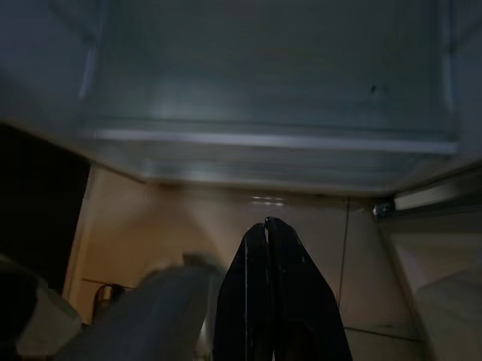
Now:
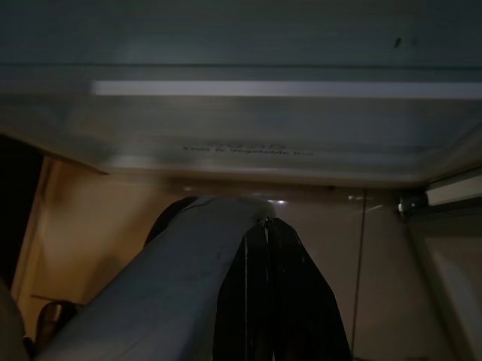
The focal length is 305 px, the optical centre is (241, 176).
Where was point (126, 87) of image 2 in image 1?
[183, 137]
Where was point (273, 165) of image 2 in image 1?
[276, 178]
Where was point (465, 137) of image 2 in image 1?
[410, 165]
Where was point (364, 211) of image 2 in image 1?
[347, 214]
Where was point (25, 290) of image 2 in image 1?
[77, 274]
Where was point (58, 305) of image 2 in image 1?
[107, 287]
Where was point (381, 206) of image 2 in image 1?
[362, 210]
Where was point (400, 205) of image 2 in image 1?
[374, 210]
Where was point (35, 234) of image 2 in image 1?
[83, 230]
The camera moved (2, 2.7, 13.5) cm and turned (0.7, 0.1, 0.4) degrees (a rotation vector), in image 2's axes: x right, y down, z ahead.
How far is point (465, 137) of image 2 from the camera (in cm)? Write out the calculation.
Match in image 1: (410, 165)
Lens distortion: small
Without the rotation = (410, 165) rotated by (-0.7, -0.1, -0.4) degrees = (409, 168)
Disparity in x = 409 − 465 = -56 px
Pixels from centre = 409 − 241 = 168 px
Depth = (focal length × move right − pixels from centre × move ahead) ÷ disparity = (305 × 2 − 168 × 13.5) ÷ (-56) = (610 − 2268) ÷ (-56) = -1658 ÷ (-56) = 29.6 cm
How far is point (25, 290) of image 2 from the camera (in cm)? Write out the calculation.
Match in image 1: (77, 274)
Lens distortion: small
Without the rotation = (77, 274) rotated by (-0.7, -0.1, -0.4) degrees = (76, 279)
Disparity in x = 76 − 25 = 51 px
Pixels from centre = 76 − 241 = -165 px
Depth = (focal length × move right − pixels from centre × move ahead) ÷ disparity = (305 × 2 − (-165) × 13.5) ÷ 51 = (610 − (-2227.5)) ÷ 51 = 2837.5 ÷ 51 = 55.6 cm
